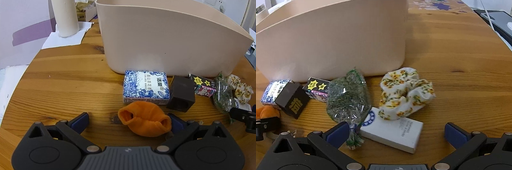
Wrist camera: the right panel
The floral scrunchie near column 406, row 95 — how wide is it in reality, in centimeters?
6 cm
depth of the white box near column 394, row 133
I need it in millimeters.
141 mm
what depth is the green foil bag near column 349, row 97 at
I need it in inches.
6 in
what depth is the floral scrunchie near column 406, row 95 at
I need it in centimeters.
16 cm
